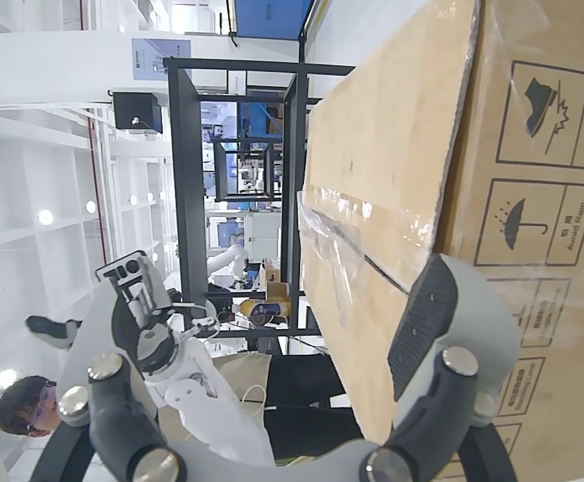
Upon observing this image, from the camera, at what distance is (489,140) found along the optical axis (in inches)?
4.30

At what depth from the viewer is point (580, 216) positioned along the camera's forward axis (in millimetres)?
121

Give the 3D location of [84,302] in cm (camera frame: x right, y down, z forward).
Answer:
(-321.4, 98.7, 473.2)

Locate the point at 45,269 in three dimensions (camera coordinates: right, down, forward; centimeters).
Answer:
(-328.1, 41.1, 402.7)

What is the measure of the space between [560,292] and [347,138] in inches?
6.25

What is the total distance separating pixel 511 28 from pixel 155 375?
453 mm

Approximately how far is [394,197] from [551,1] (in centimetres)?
9.1

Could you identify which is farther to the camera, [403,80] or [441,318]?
[403,80]

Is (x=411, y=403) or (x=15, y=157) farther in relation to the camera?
(x=15, y=157)

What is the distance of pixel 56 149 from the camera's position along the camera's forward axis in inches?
173.23

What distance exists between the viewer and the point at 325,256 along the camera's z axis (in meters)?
0.283

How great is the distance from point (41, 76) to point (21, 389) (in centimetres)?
348.5

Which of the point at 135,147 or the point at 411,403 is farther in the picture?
the point at 135,147

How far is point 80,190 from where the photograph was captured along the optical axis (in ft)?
16.032

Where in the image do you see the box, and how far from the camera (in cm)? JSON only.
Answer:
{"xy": [401, 163], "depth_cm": 14.8}

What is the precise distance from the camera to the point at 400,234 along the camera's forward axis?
146 mm

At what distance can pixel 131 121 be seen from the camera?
10.824 ft

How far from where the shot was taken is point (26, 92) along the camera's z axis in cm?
306.1
